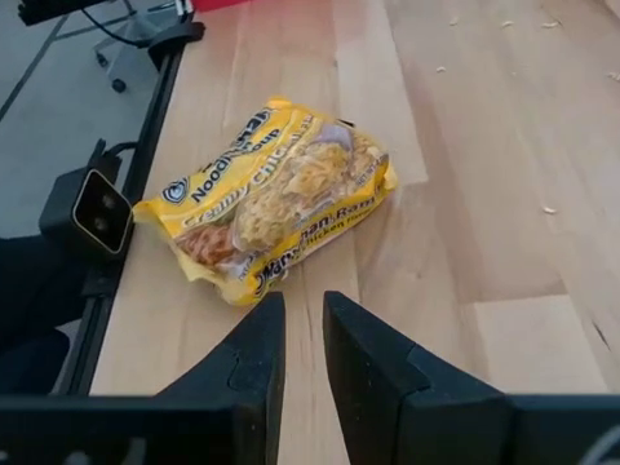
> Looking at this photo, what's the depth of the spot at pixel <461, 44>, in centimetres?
The camera is 32.0 cm from the spot at pixel <461, 44>.
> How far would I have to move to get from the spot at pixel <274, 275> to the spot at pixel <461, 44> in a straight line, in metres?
I get 0.231 m.
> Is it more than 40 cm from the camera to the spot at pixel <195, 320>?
nope
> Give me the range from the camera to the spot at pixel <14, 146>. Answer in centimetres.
Looks like 193.2 cm.
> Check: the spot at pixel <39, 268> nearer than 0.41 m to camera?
nope
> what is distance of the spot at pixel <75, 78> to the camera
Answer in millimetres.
It's about 2212 mm away.
